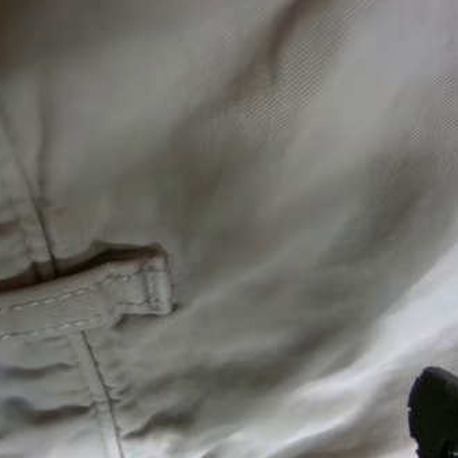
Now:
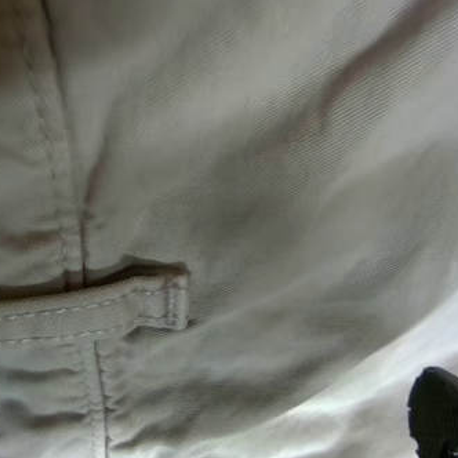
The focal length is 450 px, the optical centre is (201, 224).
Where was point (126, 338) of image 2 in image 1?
[115, 327]
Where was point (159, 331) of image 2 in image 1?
[145, 318]
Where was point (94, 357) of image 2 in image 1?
[86, 349]
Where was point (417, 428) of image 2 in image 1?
on the gripper
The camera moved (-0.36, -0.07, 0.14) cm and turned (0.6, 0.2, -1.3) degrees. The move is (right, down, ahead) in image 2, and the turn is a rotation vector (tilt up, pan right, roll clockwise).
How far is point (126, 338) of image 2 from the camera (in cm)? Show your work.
In image 1: (115, 327)
Lens distortion: small
Without the rotation = (115, 327) rotated by (-0.6, -0.2, 1.3) degrees = (111, 330)
Shift in x = 111 - 126 = -15 px
Pixels from centre = 111 - 201 = -90 px
Depth = (focal length × move right - pixels from centre × move ahead) / shift = (450 × (-0.36) - (-90) × 0.14) / (-15) = (-162 - (-12.6)) / (-15) = -149.4 / (-15) = 10.0 cm
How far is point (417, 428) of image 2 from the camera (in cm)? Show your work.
In image 1: it moves with the camera, so can't triangulate
Estimated depth ≈ 9.3 cm
